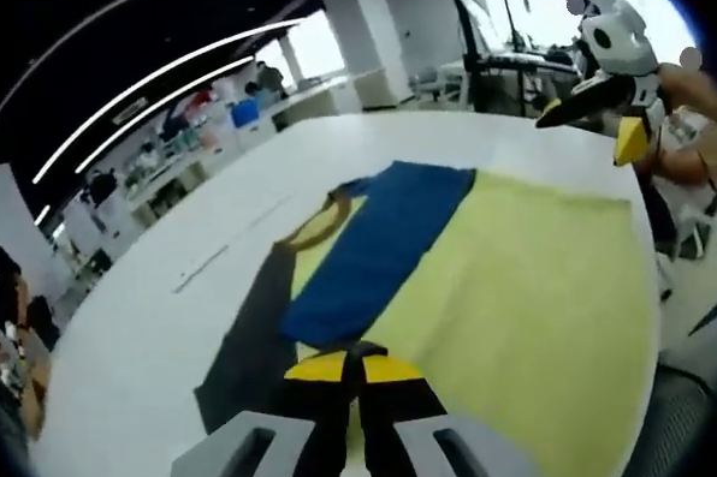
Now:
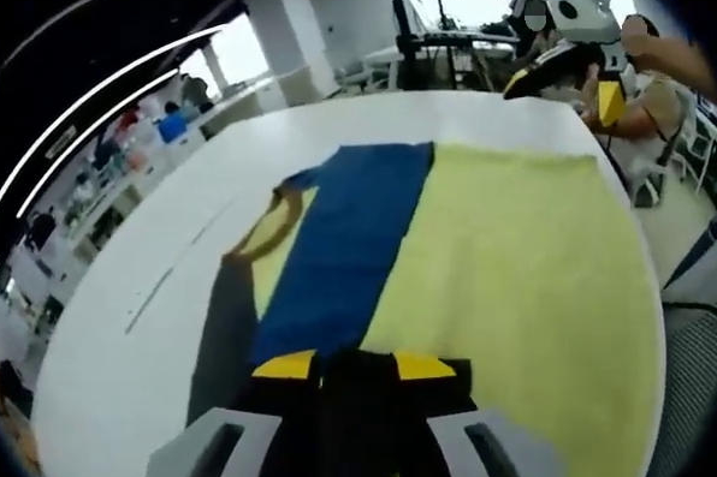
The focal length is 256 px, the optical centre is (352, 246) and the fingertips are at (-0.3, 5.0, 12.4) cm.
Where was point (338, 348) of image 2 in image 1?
[344, 333]
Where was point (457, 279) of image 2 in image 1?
[461, 297]
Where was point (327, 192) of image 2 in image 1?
[373, 203]
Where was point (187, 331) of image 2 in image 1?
[227, 300]
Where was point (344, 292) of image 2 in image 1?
[363, 291]
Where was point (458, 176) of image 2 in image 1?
[492, 203]
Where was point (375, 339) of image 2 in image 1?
[377, 333]
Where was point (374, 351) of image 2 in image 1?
[374, 343]
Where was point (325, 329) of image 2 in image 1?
[339, 318]
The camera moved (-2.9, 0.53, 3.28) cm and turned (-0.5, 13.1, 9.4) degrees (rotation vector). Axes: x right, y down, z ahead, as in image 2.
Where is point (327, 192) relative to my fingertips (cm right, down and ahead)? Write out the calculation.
Same point in image 1: (373, 203)
Lens distortion: small
Corrected for the turn = (373, 203) rotated by (0.5, -13.1, -9.4) degrees = (307, 202)
Shift in x = 307 - 327 = -20 px
Pixels from centre = 307 - 352 = -45 px
Depth = (focal length × move right - pixels from centre × move ahead) / shift = (256 × (-2.9) - (-45) × 3.28) / (-20) = (-742.4 - (-147.6)) / (-20) = -594.8 / (-20) = 29.7 cm
Right of the camera = (x - centre x) × depth / focal length = (327 - 352) × 29.7 / 256 = -2.9 cm
Down from the camera = (y - centre y) × depth / focal length = (192 - 246) × 29.7 / 256 = -6.3 cm
Offset = (right, down, depth) - fingertips = (-2.9, -6.3, 29.7) - (-0.3, 5.0, 12.4) = (-2.6, -11.3, 17.3) cm
Would closing now pinch that exact spot? no
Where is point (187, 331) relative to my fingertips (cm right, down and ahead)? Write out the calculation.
Same point in image 1: (227, 300)
Lens distortion: too large to triangulate
Depth by eye ≈ 21.7 cm
Right of the camera ≈ -17.3 cm
Down from the camera ≈ 8.9 cm
Offset = (right, down, depth) - fingertips = (-17.3, 8.9, 21.7) - (-0.3, 5.0, 12.4) = (-17.0, 3.9, 9.3) cm
Would closing now pinch that exact spot? no
